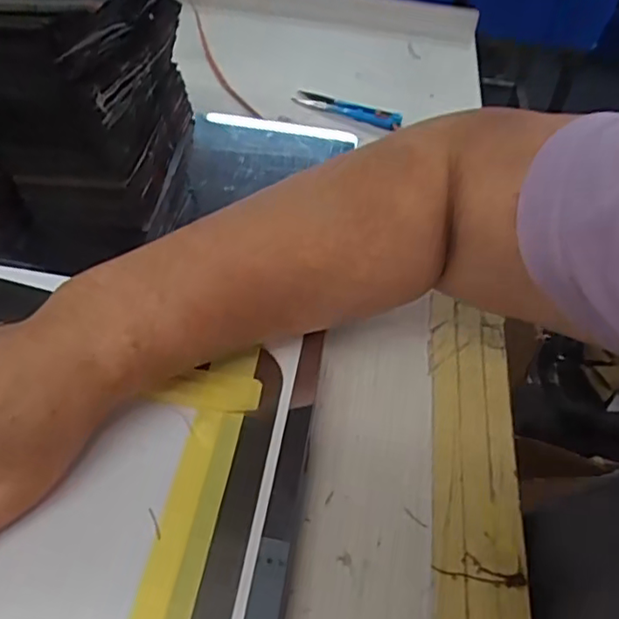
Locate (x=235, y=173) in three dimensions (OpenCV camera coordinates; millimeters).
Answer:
(-55, -101, 450)

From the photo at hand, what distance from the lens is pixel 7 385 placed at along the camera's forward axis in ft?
0.80

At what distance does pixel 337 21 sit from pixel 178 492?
0.58m

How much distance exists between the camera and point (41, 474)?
25.2cm

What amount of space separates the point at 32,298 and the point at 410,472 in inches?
9.26

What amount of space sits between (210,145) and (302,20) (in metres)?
0.31

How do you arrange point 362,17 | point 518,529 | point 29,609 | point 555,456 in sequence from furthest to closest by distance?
1. point 555,456
2. point 362,17
3. point 518,529
4. point 29,609

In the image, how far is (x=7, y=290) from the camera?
35.3 centimetres

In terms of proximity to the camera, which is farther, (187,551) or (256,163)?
(256,163)

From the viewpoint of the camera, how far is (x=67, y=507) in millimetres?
264

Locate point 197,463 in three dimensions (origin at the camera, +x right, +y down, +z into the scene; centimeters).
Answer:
(-5.3, 7.3, 28.5)

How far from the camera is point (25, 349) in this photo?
25.7cm

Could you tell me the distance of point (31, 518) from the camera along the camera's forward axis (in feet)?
0.85

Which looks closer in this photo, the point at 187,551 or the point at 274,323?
the point at 187,551

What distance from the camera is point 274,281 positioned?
29.2 cm

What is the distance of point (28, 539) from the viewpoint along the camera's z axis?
256 millimetres

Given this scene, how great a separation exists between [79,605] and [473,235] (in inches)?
9.71

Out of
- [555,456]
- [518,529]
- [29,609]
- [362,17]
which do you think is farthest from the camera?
[555,456]

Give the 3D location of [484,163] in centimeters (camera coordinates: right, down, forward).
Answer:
(8.5, -7.1, 29.3)

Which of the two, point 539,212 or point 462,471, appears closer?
point 539,212

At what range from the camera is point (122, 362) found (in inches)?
10.46

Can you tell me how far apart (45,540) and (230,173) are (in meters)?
0.28

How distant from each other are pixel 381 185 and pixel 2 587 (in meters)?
0.25
